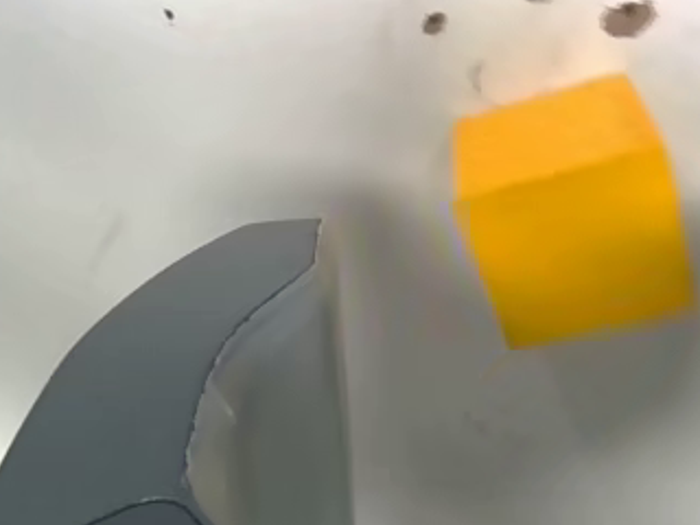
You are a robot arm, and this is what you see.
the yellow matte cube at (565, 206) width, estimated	4.0 cm
